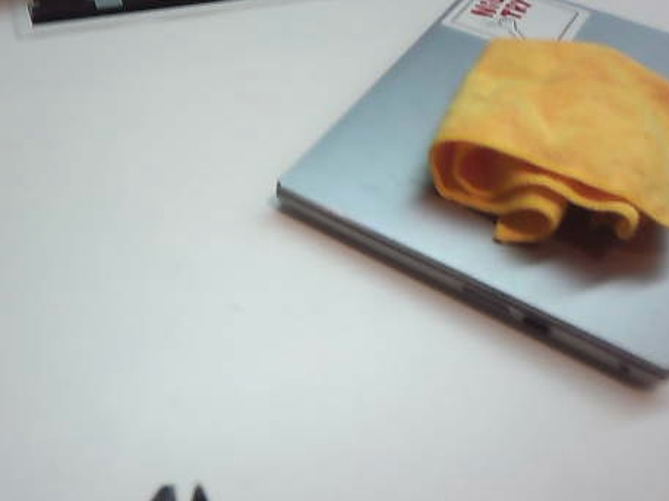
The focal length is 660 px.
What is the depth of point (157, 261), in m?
0.375
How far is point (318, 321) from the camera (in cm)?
35.1
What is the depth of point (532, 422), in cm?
31.6
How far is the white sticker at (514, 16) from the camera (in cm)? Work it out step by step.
True size ≈ 8.8 cm
Edges: (463, 1), (574, 35)
Size in pixels = √((574 − 463)² + (35 − 1)²) = 116 px
Distance = focal length × true size / size in pixels = 660 × 8.8 / 116 = 50.1 cm
